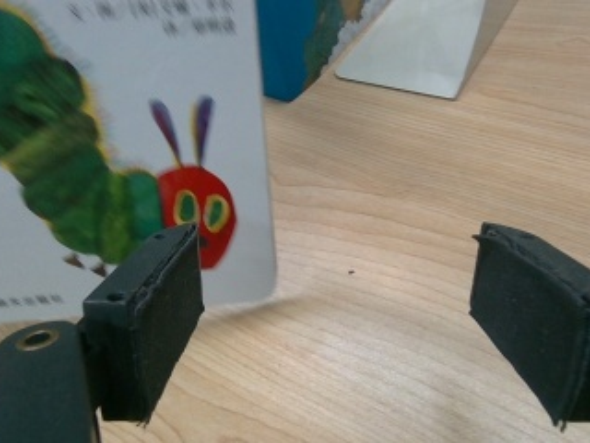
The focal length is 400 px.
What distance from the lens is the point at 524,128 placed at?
204 millimetres

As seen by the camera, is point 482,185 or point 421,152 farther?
point 421,152

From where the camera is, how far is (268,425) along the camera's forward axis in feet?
0.49

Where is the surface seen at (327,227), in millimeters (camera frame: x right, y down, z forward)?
(16, 3, 196)

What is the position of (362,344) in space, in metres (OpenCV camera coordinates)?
(0.027, 0.049, 0.158)

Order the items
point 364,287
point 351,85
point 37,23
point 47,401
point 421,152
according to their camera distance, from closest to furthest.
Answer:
1. point 47,401
2. point 37,23
3. point 364,287
4. point 421,152
5. point 351,85

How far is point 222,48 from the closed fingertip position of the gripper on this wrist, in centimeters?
6.6

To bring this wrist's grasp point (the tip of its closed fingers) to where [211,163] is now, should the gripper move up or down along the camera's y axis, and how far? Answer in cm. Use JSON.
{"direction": "up", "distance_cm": 2.6}

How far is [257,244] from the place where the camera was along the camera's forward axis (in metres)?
0.15

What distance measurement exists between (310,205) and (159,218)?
8.5 centimetres

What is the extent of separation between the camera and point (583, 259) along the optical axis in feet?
0.52

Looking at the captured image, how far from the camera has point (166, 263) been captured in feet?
0.26

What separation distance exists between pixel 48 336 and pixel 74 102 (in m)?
0.08

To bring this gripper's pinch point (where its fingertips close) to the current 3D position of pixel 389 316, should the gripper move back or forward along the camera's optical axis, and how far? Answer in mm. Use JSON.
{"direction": "forward", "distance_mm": 50}

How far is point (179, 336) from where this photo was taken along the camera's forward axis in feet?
0.28

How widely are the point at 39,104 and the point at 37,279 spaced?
64 millimetres

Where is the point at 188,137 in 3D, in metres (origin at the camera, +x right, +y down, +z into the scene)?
(-0.034, -0.027, 0.131)

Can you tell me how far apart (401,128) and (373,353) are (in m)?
0.13

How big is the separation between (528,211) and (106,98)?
172 mm

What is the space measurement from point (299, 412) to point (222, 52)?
0.13m

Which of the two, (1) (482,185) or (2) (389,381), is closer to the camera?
(2) (389,381)

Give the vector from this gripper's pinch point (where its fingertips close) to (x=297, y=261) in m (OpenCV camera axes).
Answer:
(-0.010, 0.012, 0.076)

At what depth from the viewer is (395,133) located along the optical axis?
224 mm

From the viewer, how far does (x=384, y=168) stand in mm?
210

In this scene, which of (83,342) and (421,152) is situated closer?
(83,342)

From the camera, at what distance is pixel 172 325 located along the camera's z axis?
0.264ft

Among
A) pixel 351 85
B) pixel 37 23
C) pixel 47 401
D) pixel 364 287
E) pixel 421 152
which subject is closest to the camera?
pixel 47 401
